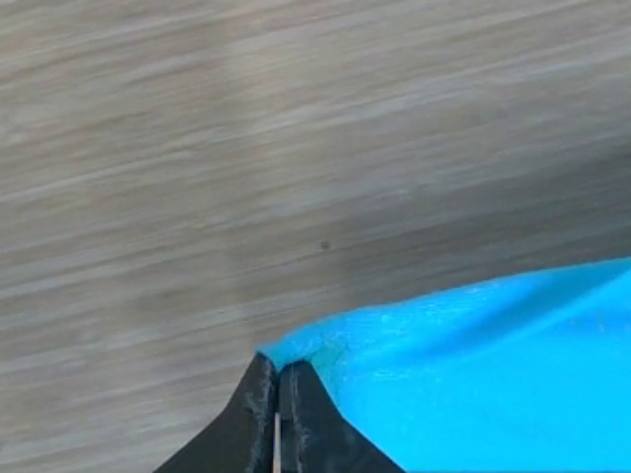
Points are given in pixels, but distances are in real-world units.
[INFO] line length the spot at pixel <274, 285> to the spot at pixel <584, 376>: 0.117 meters.
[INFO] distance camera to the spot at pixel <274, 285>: 0.271 meters.
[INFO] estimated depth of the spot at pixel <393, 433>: 0.253 meters.
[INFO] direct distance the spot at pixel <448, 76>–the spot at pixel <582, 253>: 0.083 meters.
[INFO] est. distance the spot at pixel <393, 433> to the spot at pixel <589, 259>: 0.099 meters.
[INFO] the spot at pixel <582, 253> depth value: 0.272 meters.
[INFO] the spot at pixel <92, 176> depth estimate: 0.271 meters.
